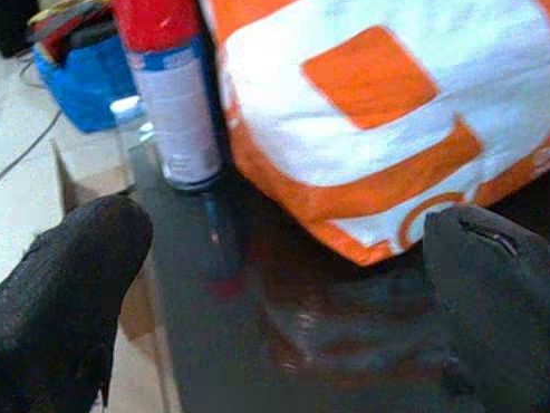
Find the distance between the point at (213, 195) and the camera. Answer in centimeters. Approx. 42.9 cm.
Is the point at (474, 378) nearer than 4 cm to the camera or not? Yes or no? No.
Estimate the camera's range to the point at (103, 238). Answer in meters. Approx. 0.081 m.
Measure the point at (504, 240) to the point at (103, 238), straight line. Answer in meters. Approx. 0.069 m.
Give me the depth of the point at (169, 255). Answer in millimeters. Approx. 391 mm.
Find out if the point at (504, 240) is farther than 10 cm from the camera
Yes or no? No.
